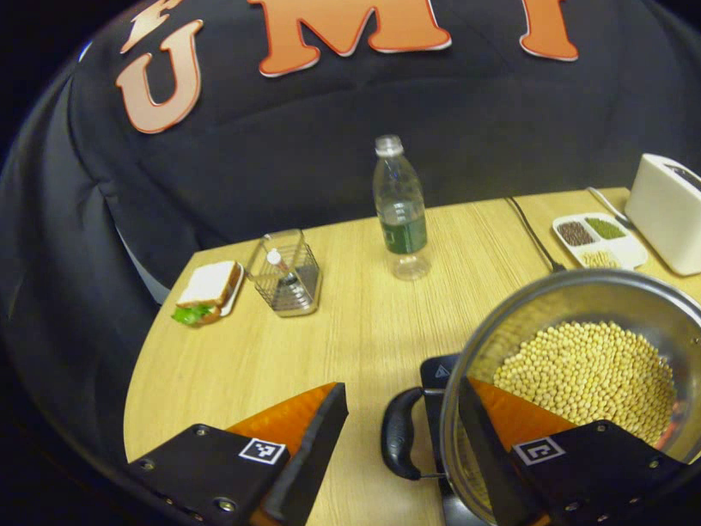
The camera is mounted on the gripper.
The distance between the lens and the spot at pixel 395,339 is 30.8 centimeters.
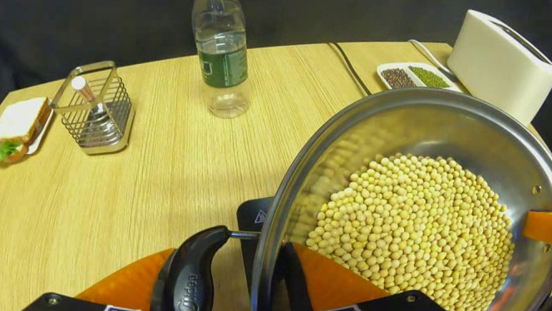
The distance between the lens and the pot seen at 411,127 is 19.9 centimeters.
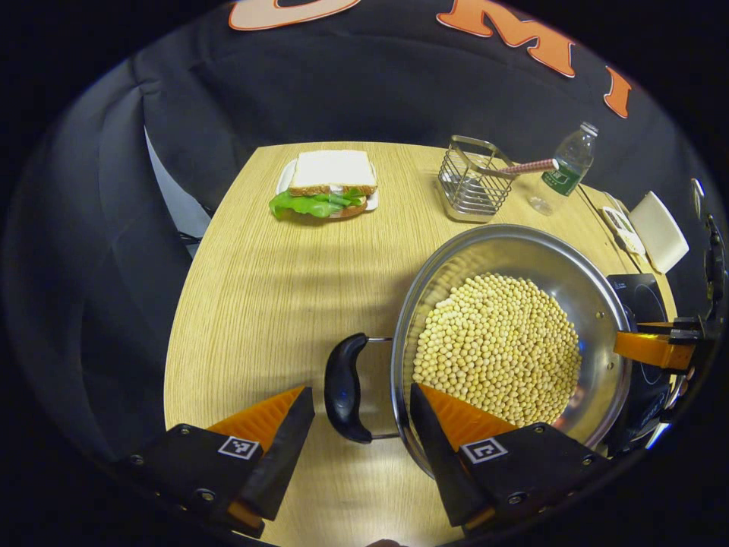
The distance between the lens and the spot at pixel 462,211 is 27.8 centimeters.
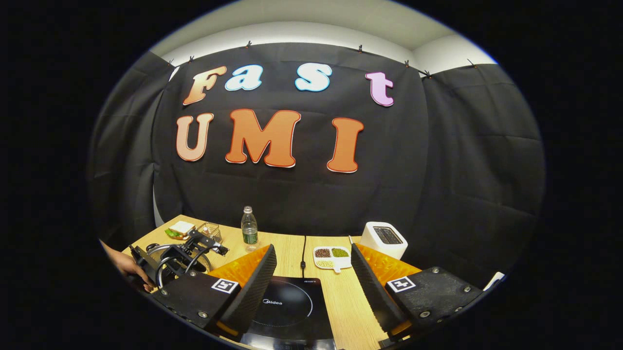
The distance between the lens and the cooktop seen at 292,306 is 30.8 centimeters.
